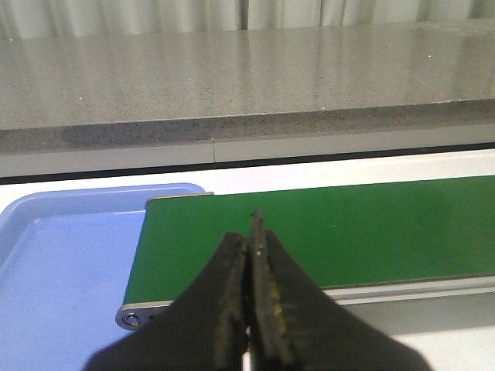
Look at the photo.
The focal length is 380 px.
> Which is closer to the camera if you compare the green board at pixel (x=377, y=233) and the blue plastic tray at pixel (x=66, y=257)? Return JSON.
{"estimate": "green board"}
